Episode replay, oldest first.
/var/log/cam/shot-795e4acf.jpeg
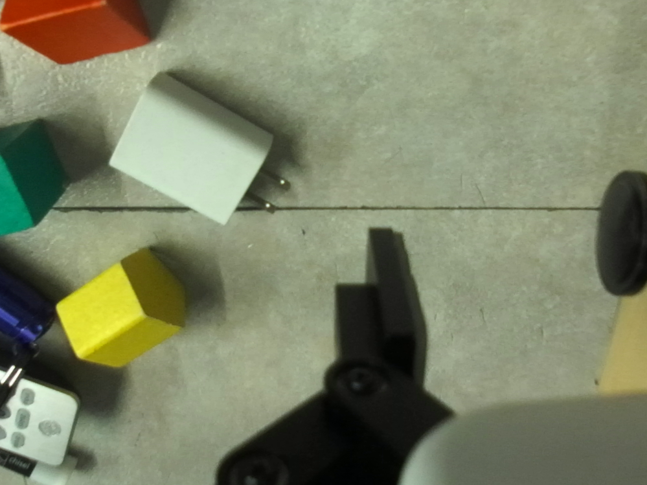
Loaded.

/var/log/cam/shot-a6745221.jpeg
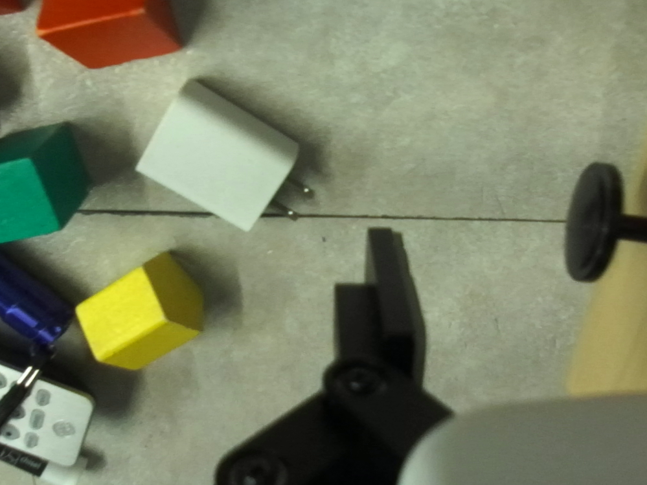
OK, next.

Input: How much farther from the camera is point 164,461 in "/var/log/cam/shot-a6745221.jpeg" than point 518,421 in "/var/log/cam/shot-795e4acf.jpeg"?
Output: 30.1 centimetres
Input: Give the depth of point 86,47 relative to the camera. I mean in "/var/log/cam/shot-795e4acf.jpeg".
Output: 26.1 centimetres
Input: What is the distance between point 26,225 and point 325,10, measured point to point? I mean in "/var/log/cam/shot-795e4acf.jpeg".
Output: 14.2 centimetres
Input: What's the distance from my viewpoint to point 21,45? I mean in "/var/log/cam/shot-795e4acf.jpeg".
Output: 27.4 centimetres
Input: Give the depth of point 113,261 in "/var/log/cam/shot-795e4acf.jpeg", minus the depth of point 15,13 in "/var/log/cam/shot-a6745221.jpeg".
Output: 5.0 centimetres
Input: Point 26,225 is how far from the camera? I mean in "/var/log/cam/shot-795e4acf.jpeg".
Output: 26.6 centimetres
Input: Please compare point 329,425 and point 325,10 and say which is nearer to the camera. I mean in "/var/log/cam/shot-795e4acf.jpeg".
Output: point 329,425
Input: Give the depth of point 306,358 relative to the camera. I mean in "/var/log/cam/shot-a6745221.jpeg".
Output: 34.5 centimetres
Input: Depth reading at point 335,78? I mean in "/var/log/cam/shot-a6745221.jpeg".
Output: 27.8 centimetres
